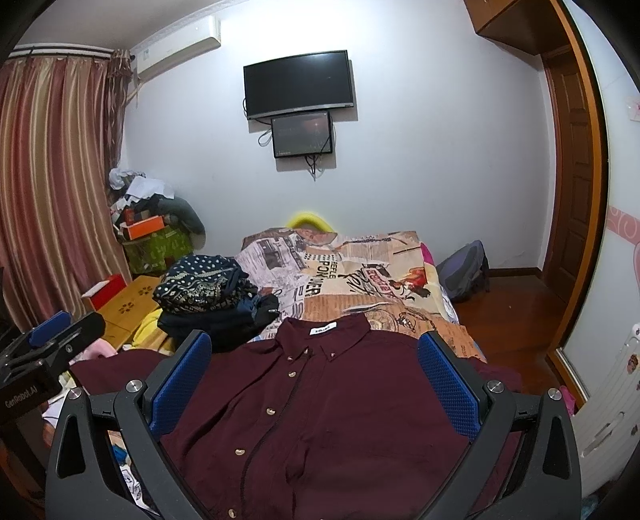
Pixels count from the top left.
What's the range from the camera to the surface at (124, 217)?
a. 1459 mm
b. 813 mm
a
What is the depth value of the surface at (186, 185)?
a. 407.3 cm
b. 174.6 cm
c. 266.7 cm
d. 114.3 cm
b
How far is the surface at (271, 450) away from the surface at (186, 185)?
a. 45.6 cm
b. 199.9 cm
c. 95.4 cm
b
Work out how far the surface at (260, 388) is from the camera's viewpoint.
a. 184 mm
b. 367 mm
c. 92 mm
b
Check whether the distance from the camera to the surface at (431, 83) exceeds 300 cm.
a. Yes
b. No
b
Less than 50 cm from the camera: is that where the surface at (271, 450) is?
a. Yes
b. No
a
